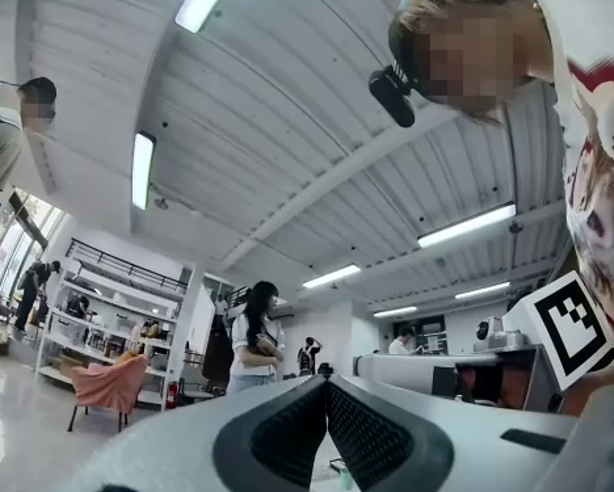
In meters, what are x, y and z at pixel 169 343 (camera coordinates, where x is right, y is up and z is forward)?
(-2.224, -1.449, 2.594)

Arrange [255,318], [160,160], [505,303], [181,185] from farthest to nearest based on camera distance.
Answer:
1. [505,303]
2. [181,185]
3. [160,160]
4. [255,318]

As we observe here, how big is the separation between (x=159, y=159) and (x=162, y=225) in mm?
1503

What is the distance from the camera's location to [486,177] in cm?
175.4

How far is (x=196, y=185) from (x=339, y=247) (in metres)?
2.296

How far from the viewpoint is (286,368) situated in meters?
5.128

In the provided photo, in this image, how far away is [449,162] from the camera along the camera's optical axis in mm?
1754

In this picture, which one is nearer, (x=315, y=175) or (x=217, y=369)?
(x=315, y=175)

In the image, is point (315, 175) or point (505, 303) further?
point (505, 303)

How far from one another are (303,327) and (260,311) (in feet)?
14.625

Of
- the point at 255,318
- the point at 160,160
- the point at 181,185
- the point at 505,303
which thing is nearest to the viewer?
the point at 255,318

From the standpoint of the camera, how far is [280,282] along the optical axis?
15.487 feet

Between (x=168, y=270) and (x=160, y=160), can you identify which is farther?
(x=168, y=270)

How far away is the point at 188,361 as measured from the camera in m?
4.613

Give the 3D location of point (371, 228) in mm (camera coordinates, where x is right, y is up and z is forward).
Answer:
(937, 264, 2800)

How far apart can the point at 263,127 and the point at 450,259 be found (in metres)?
3.620

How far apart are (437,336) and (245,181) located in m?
6.050

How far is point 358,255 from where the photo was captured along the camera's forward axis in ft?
11.149

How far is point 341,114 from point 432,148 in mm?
941

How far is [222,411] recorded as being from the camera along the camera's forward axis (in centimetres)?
7.2

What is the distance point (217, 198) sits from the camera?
2.616 meters

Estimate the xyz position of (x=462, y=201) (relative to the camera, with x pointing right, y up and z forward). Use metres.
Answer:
(1.937, 0.638, 2.095)

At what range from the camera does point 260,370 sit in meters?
1.165
